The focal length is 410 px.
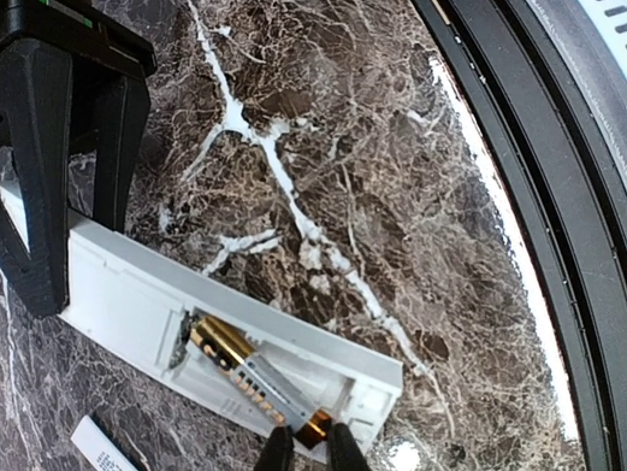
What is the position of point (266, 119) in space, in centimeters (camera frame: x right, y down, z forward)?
(-2.4, -5.9, 20.6)

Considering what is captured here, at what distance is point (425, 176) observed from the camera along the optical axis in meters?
0.185

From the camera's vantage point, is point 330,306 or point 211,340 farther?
point 330,306

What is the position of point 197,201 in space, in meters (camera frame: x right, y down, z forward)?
(-0.061, -0.018, 0.212)

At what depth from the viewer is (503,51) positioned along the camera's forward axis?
0.586ft

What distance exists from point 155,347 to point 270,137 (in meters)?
0.130

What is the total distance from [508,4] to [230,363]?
0.214 metres

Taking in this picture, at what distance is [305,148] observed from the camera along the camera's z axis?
0.200 m

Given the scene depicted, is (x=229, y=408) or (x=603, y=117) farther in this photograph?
(x=603, y=117)

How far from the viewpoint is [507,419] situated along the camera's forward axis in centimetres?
16.7

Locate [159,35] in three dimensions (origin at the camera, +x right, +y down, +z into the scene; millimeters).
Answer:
(-97, -127, 229)

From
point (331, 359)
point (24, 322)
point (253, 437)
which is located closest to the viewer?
point (331, 359)

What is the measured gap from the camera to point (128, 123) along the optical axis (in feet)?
0.434

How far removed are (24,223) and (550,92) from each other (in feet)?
0.750

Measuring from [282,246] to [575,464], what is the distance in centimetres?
18.7

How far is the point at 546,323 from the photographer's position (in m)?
0.167

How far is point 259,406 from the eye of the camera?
0.335 ft

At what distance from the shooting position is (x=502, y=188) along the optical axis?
0.578ft

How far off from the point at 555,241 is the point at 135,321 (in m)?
0.174

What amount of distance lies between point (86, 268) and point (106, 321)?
0.64 inches

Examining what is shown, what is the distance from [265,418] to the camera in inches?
4.04

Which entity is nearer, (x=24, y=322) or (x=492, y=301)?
(x=492, y=301)

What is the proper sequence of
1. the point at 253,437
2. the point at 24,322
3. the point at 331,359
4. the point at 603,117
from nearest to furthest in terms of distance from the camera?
the point at 331,359
the point at 603,117
the point at 253,437
the point at 24,322
